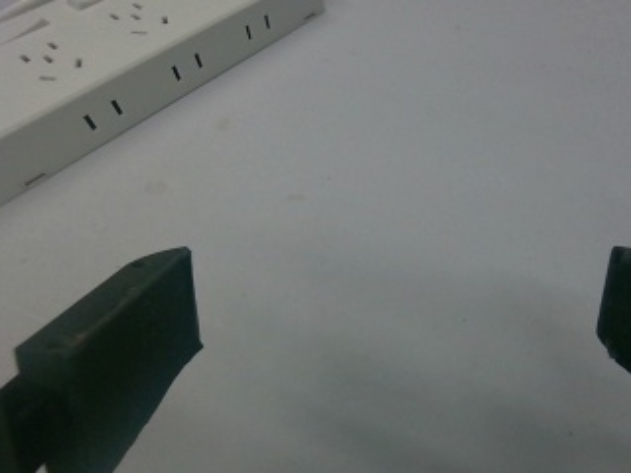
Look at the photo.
the spot at pixel (150, 136) / the spot at pixel (54, 164) distance (mm) = 39
the spot at pixel (344, 430) distance from the spot at pixel (472, 420) (mm) = 35
far object the spot at pixel (472, 420) vs the spot at pixel (150, 136) = spot at pixel (150, 136)
